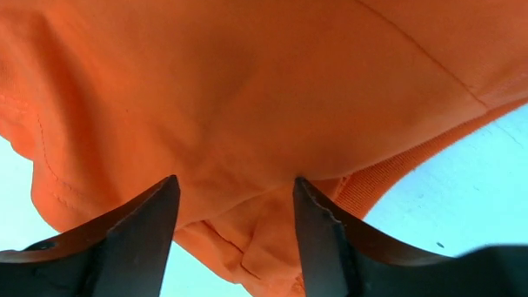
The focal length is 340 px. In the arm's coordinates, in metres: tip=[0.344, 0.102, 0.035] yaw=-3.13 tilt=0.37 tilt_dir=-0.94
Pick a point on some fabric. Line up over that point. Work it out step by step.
Fabric: at (238, 64)
Going straight down, the gripper lands at: (238, 178)
Error right in the picture ≈ 0.001 m
Error up in the picture ≈ 0.052 m
Picture right, in the arm's axes = (cos(yaw), sin(yaw)) = (cos(-3.13), sin(-3.13)) = (-1.000, -0.012)
Picture up, in the arm's axes = (-sin(yaw), cos(yaw)) = (0.012, -1.000)
Move = error right * picture right + error up * picture up = 0.001 * (-1.000, -0.012) + 0.052 * (0.012, -1.000) = (0.000, -0.052) m
New position = tip + move = (0.344, 0.102) + (0.000, -0.052) = (0.344, 0.050) m
Distance to move = sqrt(0.000^2 + (-0.052)^2) = 0.052 m
Lined up to begin with (within 0.02 m)? 0.052 >= 0.02, so no
